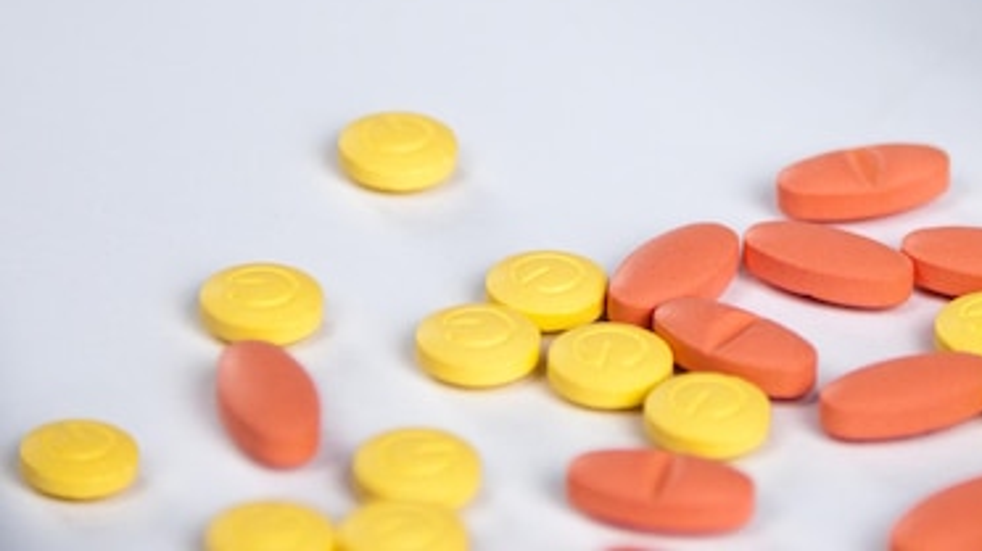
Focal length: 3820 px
camera to the orange oval pill at (661, 491) distance pls

24 centimeters

